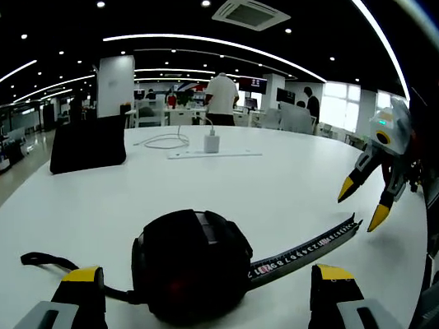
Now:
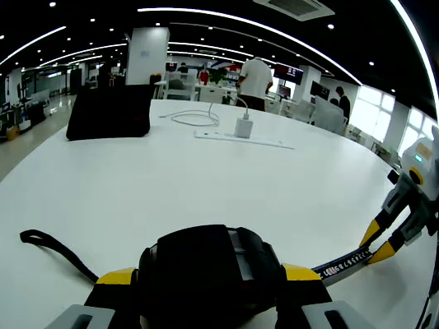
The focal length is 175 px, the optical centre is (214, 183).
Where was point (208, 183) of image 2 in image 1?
[184, 196]
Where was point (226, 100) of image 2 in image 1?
[195, 121]
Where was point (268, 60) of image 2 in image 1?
[231, 75]
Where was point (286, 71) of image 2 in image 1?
[250, 83]
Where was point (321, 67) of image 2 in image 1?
[284, 73]
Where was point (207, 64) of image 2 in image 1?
[173, 88]
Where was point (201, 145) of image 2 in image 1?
[174, 165]
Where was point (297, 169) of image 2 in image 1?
[266, 172]
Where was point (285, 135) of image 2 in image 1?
[253, 144]
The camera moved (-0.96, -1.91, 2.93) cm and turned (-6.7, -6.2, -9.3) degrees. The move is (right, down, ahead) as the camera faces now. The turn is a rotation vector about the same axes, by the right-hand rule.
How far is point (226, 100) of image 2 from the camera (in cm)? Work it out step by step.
In image 1: (195, 121)
Lens distortion: too large to triangulate
Depth by eye ≈ 323.9 cm
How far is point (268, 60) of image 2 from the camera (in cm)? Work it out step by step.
In image 1: (231, 75)
Lens distortion: too large to triangulate
Depth by eye ≈ 511.9 cm
